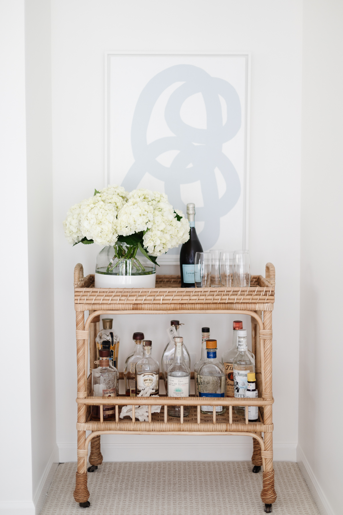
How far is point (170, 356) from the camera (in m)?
1.708
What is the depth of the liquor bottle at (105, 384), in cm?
154.8
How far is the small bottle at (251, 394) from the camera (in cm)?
148.6
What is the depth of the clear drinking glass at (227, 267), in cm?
150.4
